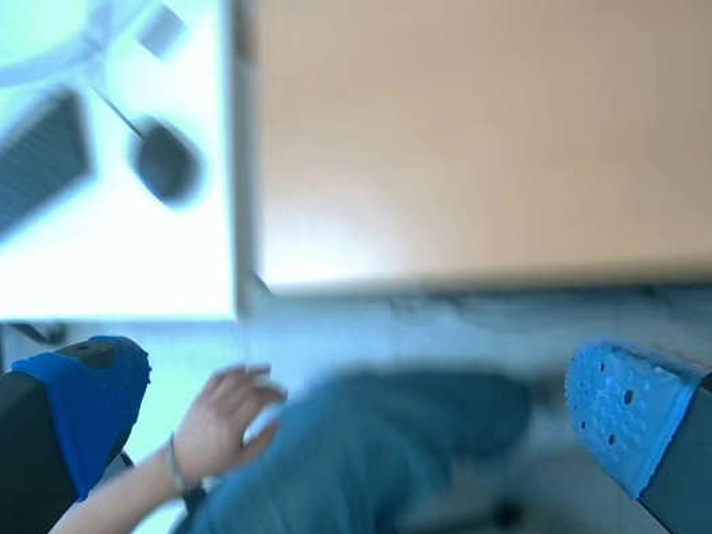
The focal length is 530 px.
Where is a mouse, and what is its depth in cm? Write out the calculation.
Position in the image: (164, 158)
Edge pixels: (144, 182), (184, 142)
Apparent size = sqrt((184 - 144)^2 + (182 - 142)^2) = 57 px
Real size: about 5.8 cm
Depth = focal length * real size / apparent size = 530 * 5.8 / 57 = 53.9 cm
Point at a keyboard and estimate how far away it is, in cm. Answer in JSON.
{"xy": [43, 156], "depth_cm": 66.7}
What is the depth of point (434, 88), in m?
0.401
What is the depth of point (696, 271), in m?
0.322
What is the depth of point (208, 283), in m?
0.534
